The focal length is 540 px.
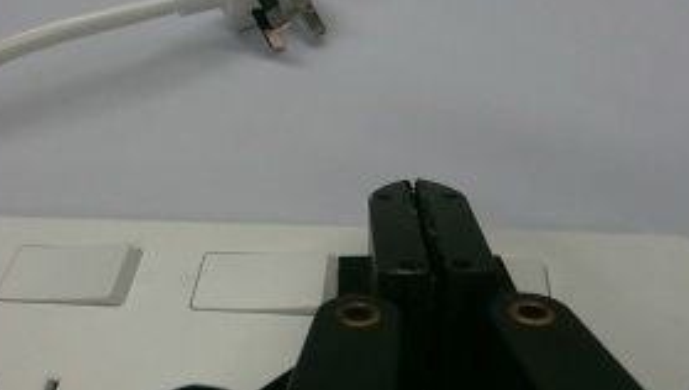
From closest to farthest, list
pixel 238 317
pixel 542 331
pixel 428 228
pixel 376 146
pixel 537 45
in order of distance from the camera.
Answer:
pixel 542 331 < pixel 428 228 < pixel 238 317 < pixel 376 146 < pixel 537 45

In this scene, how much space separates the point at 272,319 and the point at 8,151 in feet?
0.417

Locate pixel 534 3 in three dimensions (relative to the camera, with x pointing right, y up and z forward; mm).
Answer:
(76, 77, 211)

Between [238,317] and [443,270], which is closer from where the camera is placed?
[443,270]

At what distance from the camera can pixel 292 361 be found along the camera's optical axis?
0.337 feet

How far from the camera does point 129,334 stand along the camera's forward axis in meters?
0.110

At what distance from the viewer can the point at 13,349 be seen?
0.361 feet

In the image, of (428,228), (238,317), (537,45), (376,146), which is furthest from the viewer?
(537,45)

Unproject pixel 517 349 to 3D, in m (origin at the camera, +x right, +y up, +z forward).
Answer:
(0.021, -0.018, 0.063)

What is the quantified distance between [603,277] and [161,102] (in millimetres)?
152

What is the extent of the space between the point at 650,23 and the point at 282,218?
0.518ft

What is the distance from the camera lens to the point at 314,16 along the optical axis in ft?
0.657

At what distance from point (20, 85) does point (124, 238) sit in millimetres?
117

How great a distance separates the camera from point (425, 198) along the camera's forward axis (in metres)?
0.096

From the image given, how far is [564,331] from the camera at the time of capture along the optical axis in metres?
0.065

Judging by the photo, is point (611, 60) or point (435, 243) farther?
point (611, 60)

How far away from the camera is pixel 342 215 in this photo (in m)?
0.155

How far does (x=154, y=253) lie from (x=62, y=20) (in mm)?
102

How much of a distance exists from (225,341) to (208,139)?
8.8cm

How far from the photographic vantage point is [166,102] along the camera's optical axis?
19.1 cm

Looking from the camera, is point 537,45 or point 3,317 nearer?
point 3,317

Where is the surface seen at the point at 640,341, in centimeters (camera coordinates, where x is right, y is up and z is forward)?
(5.7, -2.8, 10.0)

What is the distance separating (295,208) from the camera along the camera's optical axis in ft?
0.517
